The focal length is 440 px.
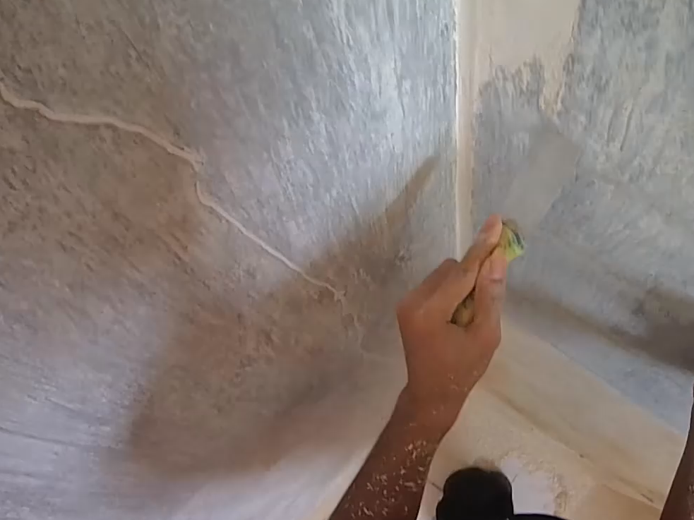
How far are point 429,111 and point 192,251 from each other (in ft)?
0.650

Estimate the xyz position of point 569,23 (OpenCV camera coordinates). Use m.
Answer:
(0.120, -0.138, 0.198)

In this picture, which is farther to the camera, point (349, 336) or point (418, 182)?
point (349, 336)

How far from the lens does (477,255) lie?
0.979 ft

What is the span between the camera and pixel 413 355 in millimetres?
313

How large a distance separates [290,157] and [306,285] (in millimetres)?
125

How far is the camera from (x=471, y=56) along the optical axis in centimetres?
27.9

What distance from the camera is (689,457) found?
309mm

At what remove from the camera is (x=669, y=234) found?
256 millimetres

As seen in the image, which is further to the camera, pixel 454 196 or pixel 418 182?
pixel 454 196

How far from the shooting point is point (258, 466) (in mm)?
500

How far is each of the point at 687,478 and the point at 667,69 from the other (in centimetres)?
40.9

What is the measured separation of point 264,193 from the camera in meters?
0.245

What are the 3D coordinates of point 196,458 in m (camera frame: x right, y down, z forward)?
(-0.149, 0.179, 0.357)

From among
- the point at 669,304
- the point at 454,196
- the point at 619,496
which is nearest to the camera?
the point at 669,304

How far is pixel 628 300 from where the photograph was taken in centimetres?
35.9

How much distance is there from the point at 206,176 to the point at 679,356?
0.470m

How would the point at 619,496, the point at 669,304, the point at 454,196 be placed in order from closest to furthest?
the point at 669,304 < the point at 454,196 < the point at 619,496

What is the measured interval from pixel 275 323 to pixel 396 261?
0.157m

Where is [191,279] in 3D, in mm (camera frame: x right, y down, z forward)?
(-90, 11, 239)

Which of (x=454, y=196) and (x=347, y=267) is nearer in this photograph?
(x=347, y=267)

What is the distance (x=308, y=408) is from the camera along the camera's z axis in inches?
19.84

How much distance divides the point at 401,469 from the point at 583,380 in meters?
0.431
